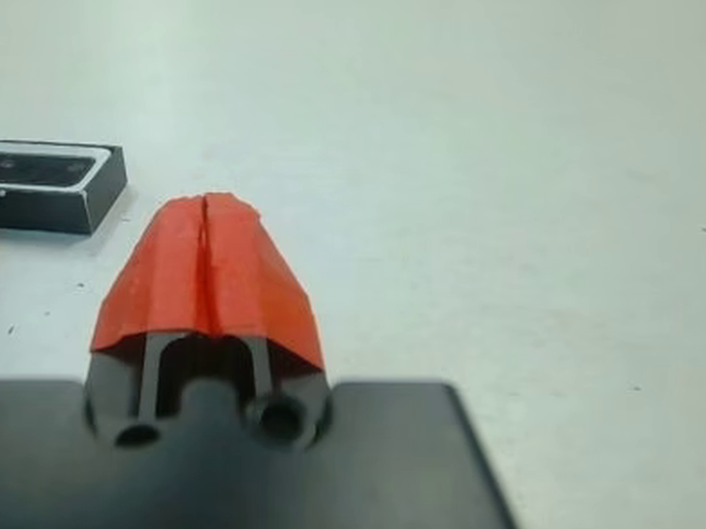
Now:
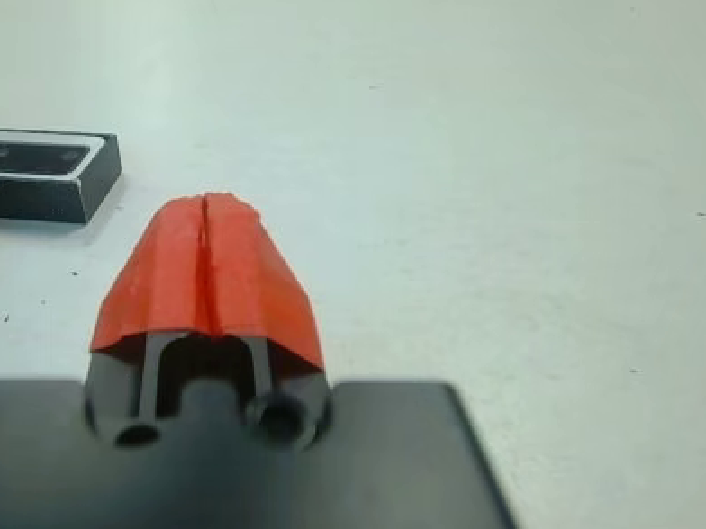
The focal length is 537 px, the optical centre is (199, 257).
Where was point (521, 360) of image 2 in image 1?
[524, 376]
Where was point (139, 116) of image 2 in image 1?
[144, 126]
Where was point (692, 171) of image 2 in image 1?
[697, 186]
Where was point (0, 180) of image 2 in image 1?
[7, 192]
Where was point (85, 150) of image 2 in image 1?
[91, 161]
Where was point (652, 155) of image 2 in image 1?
[657, 169]
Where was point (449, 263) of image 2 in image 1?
[452, 277]
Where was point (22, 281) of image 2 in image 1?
[27, 292]
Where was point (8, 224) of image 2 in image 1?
[13, 234]
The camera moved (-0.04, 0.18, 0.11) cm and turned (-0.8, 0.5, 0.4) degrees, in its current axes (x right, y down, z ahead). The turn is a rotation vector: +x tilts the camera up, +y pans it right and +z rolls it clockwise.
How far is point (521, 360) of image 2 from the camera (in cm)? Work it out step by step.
In image 1: (524, 376)
Lens distortion: small
With the camera's turn undone = (524, 376) rotated by (0.8, -0.5, -0.4) degrees = (517, 365)
Shift in y = 365 - 360 = 5 px, too small to triangulate
Estimated depth ~ 16.7 cm
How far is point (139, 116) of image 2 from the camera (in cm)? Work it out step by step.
In image 1: (144, 126)
Lens distortion: small
With the camera's turn undone = (144, 126) rotated by (0.8, -0.5, -0.4) degrees = (138, 118)
Shift in y = 118 - 116 = 2 px, too small to triangulate
Estimated depth ~ 32.4 cm
